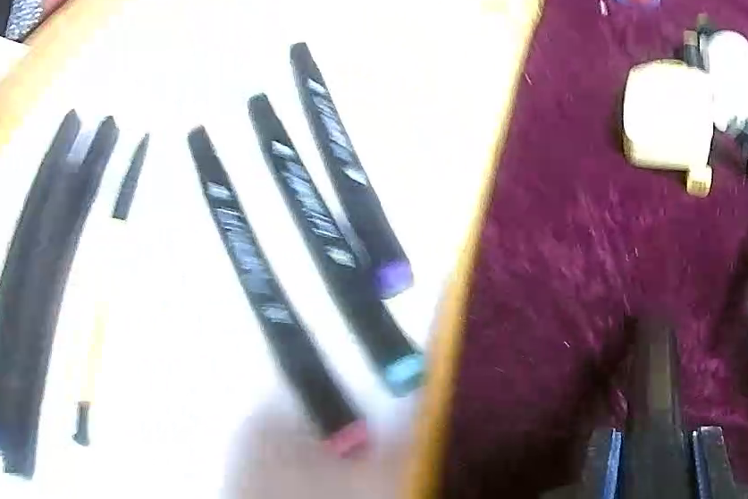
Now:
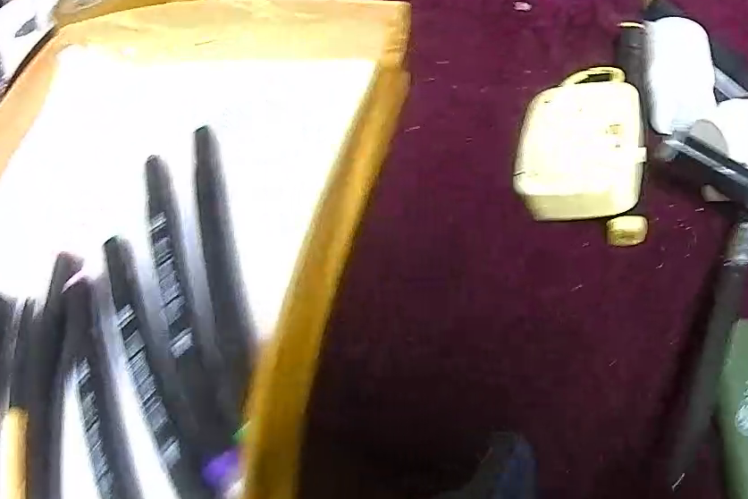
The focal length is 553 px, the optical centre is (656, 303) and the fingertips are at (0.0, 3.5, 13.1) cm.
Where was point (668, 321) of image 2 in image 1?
[726, 252]
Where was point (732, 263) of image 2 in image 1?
out of view
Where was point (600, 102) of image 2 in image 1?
[684, 77]
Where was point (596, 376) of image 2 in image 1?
[675, 279]
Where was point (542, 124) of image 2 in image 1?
[638, 92]
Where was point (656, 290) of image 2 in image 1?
[716, 230]
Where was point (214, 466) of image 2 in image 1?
[386, 272]
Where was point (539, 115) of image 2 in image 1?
[634, 82]
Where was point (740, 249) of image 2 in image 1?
out of view
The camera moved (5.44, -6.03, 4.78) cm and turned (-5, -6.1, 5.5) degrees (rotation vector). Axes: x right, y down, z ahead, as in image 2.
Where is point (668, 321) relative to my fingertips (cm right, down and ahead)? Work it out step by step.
In image 1: (726, 252)
Lens distortion: small
With the camera's turn undone = (726, 252) rotated by (5, 6.1, -5.5) degrees = (780, 192)
Parallax in y = 192 - 321 = -129 px
Pixels from centre = 192 - 303 = -111 px
Depth = (focal length · move down - pixels from centre · move ahead) / parallax = (553 · (-6.03) - (-111) · 4.78) / (-129) = (-3334.59 - (-530.58)) / (-129) = -2804.01 / (-129) = 21.7 cm
Right of the camera = (x - centre x) · depth / focal length = (668 - 656) · 21.7 / 553 = 0.5 cm
Down from the camera = (y - centre y) · depth / focal length = (321 - 303) · 21.7 / 553 = 0.7 cm
From the fingertips = (right, down, depth) - fingertips = (0.5, 0.7, 21.7) - (0.0, 3.5, 13.1) = (0.5, -2.8, 8.6) cm
Would closing now pinch that exact spot? no
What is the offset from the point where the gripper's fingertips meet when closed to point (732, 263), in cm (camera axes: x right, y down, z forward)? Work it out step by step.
In image 1: out of view, so can't triangulate
Estimated depth ≈ 21.6 cm
Right of the camera = (x - centre x) · depth / focal length = (732 - 656) · 21.6 / 553 = 3.0 cm
Down from the camera = (y - centre y) · depth / focal length = (263 - 303) · 21.6 / 553 = -1.6 cm
From the fingertips = (right, down, depth) - fingertips = (3.0, -1.6, 21.6) - (0.0, 3.5, 13.1) = (3.0, -5.1, 8.5) cm
Would closing now pinch that exact spot? no
